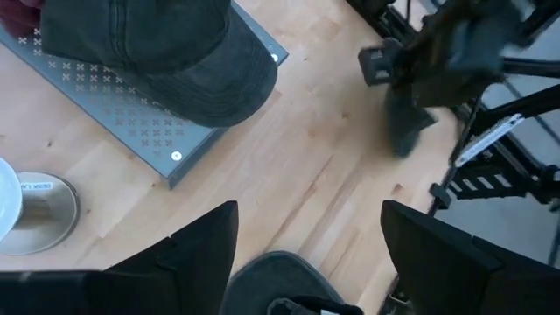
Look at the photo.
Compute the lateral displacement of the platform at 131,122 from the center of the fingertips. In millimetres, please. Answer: 164 millimetres to the left
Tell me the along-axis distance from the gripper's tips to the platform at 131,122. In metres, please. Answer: 0.185 metres
